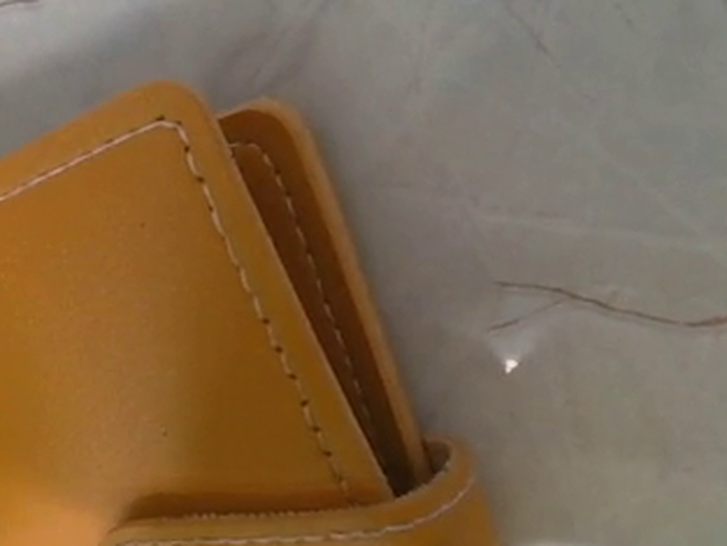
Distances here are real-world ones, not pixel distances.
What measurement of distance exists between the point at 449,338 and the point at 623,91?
3.0 centimetres

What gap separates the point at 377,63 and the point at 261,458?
0.133 feet

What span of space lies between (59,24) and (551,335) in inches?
2.48

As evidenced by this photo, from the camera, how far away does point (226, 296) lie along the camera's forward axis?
85 millimetres

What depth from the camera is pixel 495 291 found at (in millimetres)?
96

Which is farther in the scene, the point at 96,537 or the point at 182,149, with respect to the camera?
the point at 96,537

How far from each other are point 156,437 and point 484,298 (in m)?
0.037

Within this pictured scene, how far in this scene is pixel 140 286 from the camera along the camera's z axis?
3.45 inches

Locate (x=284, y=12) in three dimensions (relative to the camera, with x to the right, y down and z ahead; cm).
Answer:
(-0.8, -2.6, 9.2)

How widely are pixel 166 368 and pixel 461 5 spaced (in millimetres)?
44

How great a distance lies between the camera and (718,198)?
0.285 feet

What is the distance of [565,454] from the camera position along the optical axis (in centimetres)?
10.1

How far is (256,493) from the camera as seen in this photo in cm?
9.3

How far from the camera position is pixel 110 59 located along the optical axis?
0.099 metres

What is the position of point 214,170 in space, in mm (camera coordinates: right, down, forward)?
(-14, -9, 82)

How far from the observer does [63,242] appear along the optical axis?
0.089 m

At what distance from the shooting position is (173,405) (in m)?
0.092

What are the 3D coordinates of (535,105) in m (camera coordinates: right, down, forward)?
(0.015, -0.015, 0.088)
